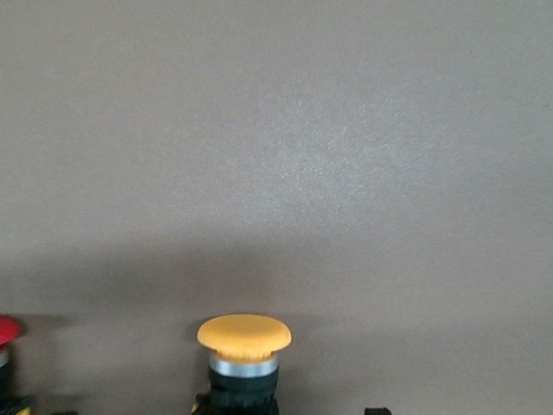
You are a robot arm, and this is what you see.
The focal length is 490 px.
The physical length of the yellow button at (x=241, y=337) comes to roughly 3.9 centimeters.
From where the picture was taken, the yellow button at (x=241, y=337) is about 20.0 centimeters away.
